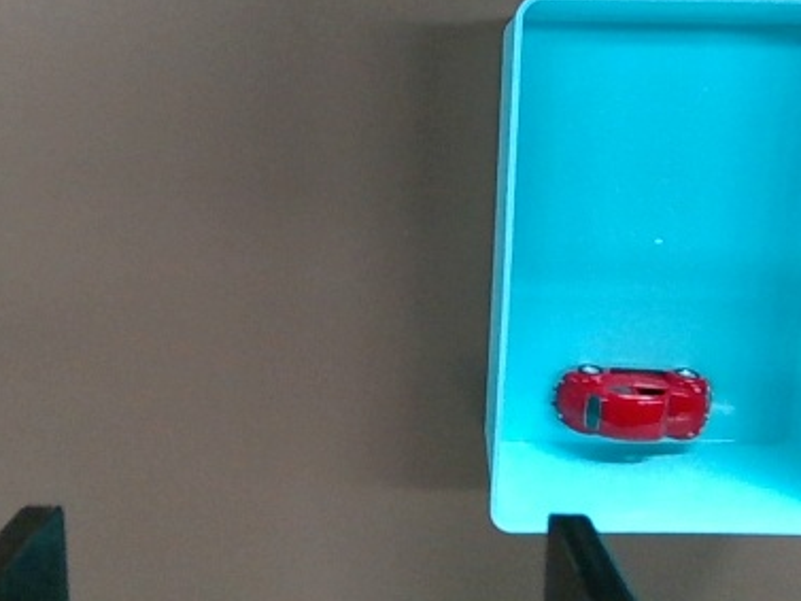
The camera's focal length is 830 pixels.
I'm curious, is the toy narrower than 22 mm? Reply YES or NO.
NO.

Ignoring left and right, is the toy up or down from the box at pixel [723, 160] in the picture?
Down.

